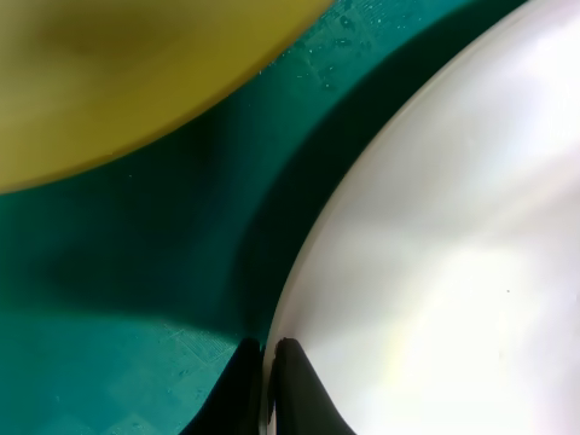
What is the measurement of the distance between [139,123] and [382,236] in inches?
2.34

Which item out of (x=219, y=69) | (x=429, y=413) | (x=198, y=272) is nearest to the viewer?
(x=219, y=69)

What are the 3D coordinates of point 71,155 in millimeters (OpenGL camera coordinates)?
(-43, 12, -74)

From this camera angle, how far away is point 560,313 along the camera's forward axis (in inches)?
4.48

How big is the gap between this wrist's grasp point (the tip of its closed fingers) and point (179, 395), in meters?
0.031

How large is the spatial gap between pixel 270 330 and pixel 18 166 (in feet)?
0.217

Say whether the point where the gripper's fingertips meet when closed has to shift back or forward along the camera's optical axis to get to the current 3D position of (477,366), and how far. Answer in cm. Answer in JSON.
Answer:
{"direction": "forward", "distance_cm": 2.1}

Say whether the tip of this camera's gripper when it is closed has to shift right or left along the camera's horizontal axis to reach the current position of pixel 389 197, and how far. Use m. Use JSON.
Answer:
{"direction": "right", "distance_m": 0.029}

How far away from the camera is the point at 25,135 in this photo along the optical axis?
0.241 ft

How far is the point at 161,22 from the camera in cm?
7.3

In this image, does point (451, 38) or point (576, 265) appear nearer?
point (451, 38)

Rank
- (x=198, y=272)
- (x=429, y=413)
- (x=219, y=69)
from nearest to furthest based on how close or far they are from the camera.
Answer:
1. (x=219, y=69)
2. (x=198, y=272)
3. (x=429, y=413)

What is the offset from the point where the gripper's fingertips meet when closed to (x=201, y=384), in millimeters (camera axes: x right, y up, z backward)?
(-18, -12, -11)

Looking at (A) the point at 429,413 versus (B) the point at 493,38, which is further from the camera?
(A) the point at 429,413

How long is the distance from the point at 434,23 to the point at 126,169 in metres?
0.071

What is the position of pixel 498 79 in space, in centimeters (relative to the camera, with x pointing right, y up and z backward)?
(4.4, 3.0, -8.6)

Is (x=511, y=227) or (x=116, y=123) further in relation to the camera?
(x=511, y=227)

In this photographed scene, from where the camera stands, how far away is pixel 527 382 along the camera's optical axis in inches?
4.79

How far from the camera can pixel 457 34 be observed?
8.0cm

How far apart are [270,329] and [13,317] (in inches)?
2.47

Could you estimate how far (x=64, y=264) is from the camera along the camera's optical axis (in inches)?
3.49

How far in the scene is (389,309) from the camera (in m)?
0.103

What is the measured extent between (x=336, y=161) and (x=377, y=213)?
16 millimetres

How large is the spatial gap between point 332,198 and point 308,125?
1.7 cm

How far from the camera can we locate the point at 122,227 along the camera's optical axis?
3.47 inches

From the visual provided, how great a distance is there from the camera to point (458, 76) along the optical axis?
0.084 m

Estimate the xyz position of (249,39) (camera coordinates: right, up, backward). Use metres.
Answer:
(-0.008, 0.033, -0.073)
